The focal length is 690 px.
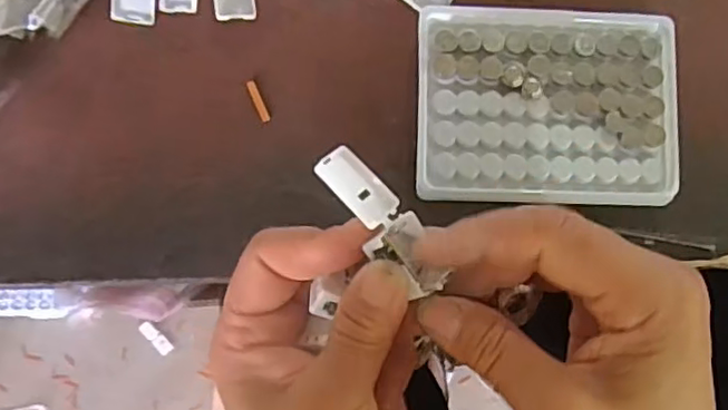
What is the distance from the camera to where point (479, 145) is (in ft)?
1.12

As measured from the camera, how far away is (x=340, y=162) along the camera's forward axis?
0.23m

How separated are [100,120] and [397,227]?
205mm

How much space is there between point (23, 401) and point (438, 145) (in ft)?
3.10

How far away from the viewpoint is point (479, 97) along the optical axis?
1.131ft

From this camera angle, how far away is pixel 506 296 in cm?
23.6

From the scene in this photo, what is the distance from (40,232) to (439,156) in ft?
0.65

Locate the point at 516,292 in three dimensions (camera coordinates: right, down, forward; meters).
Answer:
(0.054, 0.031, 0.234)

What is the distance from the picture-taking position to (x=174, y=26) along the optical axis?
14.57 inches

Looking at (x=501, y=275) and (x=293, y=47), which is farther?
(x=293, y=47)

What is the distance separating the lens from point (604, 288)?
199 mm

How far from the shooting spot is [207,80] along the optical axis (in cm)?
36.8

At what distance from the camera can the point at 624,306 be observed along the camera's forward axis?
198 millimetres

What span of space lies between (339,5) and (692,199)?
0.21 meters

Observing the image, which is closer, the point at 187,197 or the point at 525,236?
the point at 525,236

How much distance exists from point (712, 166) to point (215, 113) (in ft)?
0.85

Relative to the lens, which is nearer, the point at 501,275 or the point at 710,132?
the point at 501,275

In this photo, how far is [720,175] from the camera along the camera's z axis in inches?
13.53

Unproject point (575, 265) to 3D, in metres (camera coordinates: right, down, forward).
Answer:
(0.064, 0.018, 0.201)

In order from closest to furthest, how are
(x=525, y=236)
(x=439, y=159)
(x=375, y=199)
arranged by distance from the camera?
(x=525, y=236), (x=375, y=199), (x=439, y=159)

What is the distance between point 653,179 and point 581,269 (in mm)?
159

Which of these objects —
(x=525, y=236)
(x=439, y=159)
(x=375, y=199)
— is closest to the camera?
(x=525, y=236)

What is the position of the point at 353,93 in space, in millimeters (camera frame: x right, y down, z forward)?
(-3, -57, 366)
